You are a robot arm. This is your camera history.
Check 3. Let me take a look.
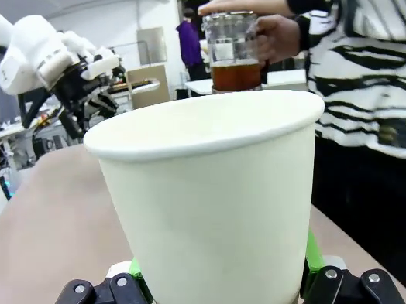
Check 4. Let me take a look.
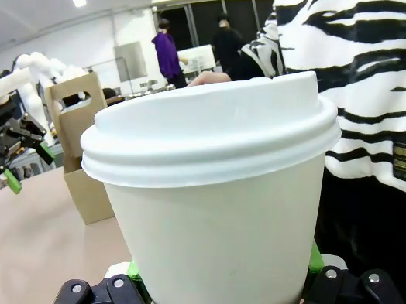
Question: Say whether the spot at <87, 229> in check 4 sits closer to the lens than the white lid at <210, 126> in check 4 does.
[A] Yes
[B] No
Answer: [B] No

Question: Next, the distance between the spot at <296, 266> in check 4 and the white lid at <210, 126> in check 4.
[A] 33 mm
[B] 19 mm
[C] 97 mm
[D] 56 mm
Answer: [D] 56 mm

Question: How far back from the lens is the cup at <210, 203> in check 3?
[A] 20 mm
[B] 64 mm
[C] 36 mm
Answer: [B] 64 mm

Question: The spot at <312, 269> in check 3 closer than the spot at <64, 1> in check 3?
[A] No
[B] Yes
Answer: [B] Yes

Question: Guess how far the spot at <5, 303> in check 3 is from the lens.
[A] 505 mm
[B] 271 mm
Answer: [B] 271 mm

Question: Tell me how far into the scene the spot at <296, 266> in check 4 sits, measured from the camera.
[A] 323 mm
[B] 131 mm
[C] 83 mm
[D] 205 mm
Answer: [C] 83 mm

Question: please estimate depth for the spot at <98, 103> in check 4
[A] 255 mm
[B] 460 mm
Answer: [B] 460 mm

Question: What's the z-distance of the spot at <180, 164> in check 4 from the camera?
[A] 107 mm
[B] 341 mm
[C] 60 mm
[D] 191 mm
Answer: [C] 60 mm

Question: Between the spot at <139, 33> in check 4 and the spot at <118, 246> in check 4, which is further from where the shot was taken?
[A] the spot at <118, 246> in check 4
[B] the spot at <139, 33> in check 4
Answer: [B] the spot at <139, 33> in check 4

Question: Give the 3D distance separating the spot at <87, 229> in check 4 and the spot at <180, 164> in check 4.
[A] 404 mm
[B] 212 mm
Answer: [A] 404 mm

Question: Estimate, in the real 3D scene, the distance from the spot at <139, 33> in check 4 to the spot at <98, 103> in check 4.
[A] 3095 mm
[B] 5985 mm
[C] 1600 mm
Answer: [B] 5985 mm

